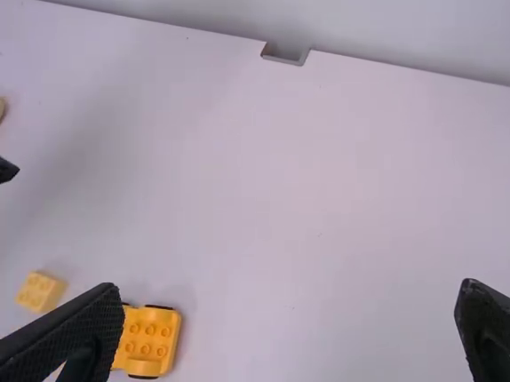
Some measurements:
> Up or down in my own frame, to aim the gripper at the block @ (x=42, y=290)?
down
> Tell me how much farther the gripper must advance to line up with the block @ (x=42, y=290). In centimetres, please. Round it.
20
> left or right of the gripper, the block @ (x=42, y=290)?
left
